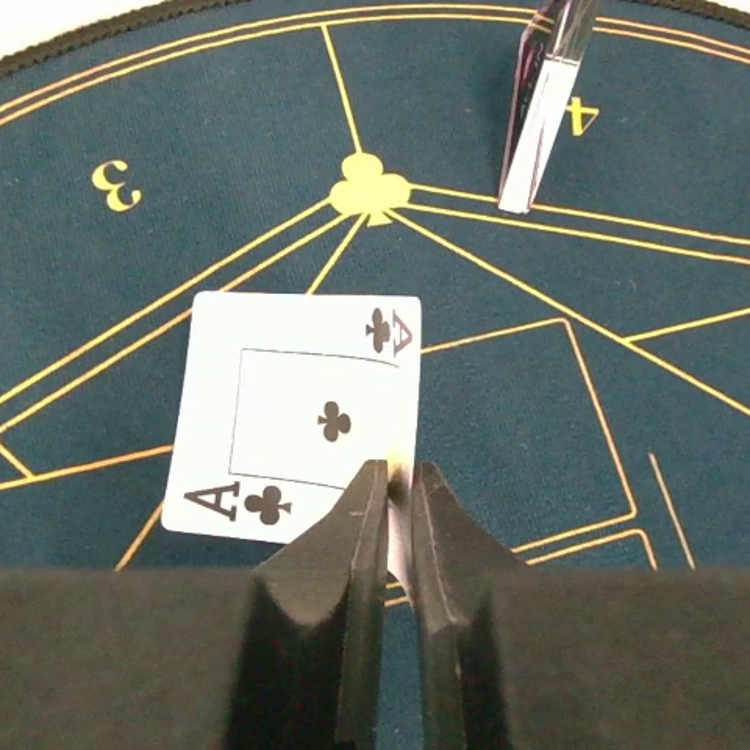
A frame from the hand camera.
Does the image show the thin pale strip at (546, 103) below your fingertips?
Nope
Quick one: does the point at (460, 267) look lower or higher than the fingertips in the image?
Higher
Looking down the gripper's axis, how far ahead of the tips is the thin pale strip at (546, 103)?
About 95 millimetres
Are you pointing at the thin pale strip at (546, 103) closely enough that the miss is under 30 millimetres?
Nope
